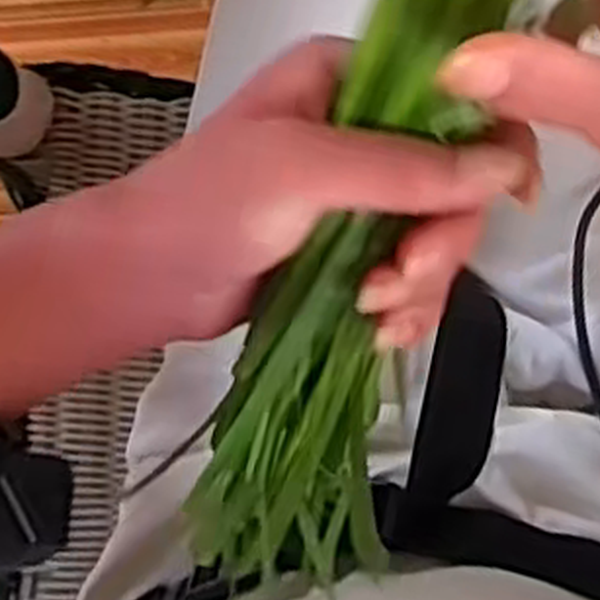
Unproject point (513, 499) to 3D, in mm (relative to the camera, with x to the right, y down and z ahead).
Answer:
(86, 80, 454)

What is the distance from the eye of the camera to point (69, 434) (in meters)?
0.658

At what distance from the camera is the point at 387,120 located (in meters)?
0.298

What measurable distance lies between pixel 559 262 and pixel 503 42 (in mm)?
266

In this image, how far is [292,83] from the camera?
0.312m

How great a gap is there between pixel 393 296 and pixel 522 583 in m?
0.169

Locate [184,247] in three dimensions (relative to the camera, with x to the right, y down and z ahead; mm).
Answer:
(-30, -15, 307)

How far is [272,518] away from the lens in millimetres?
358

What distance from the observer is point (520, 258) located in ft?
1.687

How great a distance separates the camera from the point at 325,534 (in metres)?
0.366

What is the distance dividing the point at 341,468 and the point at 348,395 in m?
0.028

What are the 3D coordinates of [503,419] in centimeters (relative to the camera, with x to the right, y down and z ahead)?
(8.4, 4.9, 46.1)

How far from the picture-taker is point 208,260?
310mm

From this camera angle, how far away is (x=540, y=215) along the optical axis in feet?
1.663

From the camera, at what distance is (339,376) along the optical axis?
1.100 ft
